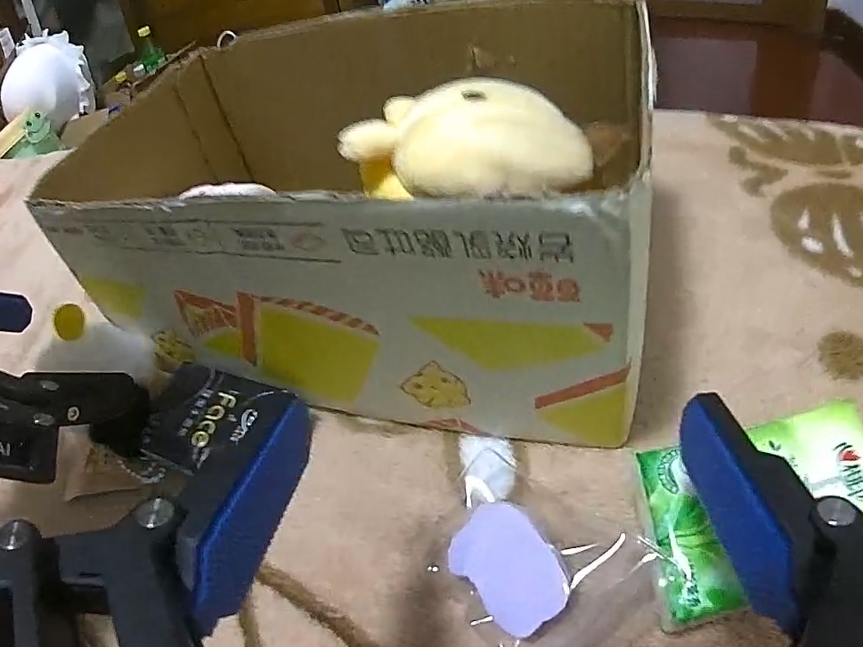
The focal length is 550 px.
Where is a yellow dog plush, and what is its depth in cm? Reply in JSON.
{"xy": [470, 137], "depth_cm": 12.5}
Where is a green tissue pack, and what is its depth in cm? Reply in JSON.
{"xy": [826, 447], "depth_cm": 13.4}
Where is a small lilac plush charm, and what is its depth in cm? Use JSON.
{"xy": [500, 551], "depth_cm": 14.0}
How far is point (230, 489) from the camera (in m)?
0.074
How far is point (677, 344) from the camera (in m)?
0.211
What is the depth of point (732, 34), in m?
1.666
